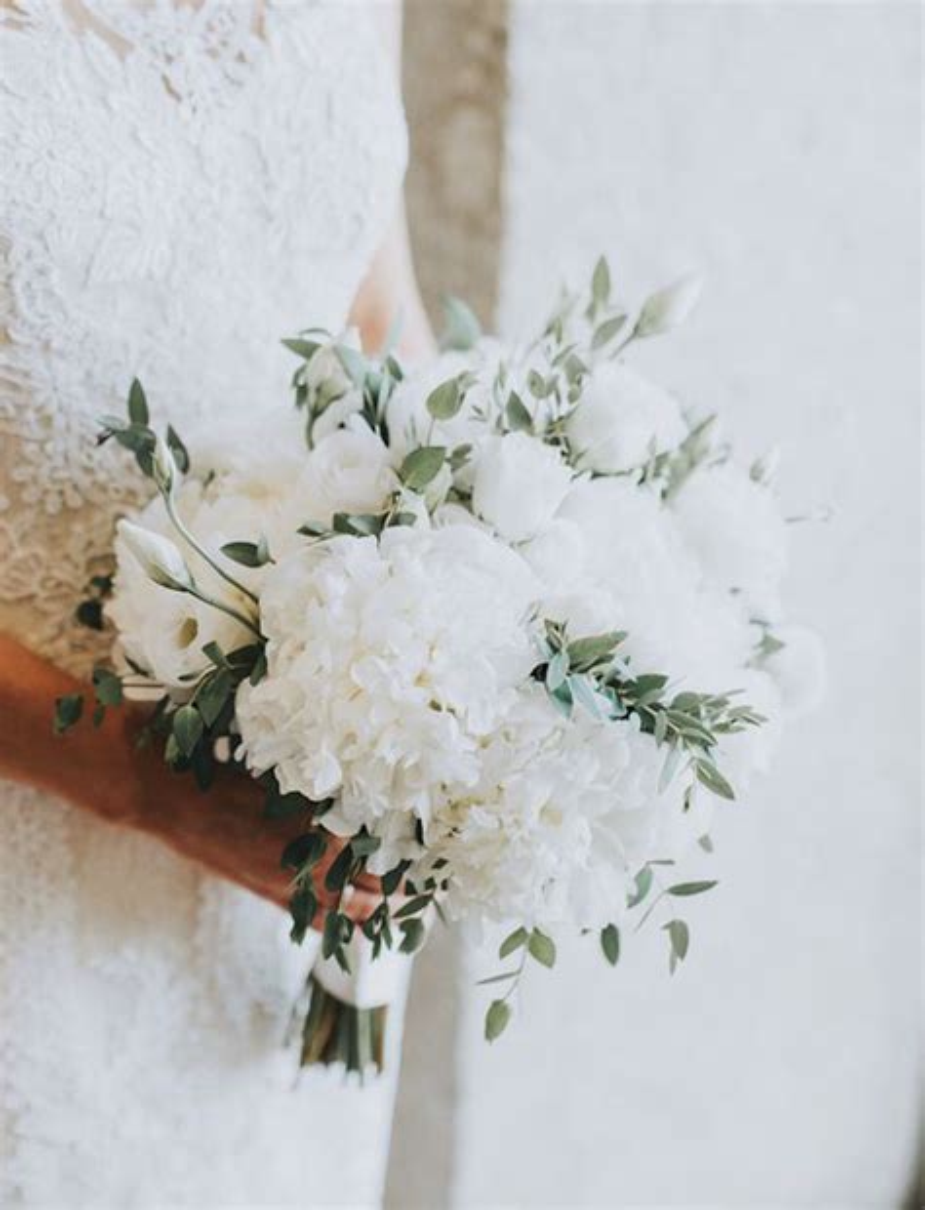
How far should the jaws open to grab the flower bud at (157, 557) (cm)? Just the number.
1.7

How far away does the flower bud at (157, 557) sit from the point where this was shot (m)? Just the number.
0.966

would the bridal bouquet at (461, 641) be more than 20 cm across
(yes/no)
Yes

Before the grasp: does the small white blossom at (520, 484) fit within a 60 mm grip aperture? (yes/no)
Yes

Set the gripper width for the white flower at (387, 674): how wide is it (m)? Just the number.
0.130

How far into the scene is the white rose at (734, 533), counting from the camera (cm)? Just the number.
108.4

